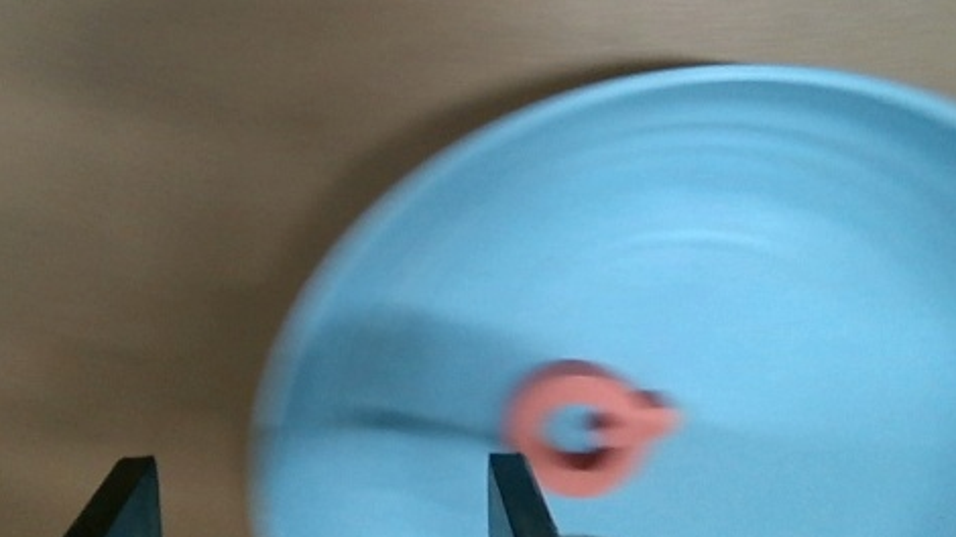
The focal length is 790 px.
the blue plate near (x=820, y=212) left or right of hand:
Right
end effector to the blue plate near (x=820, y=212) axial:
13 mm
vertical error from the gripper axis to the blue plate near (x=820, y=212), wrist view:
55 mm up
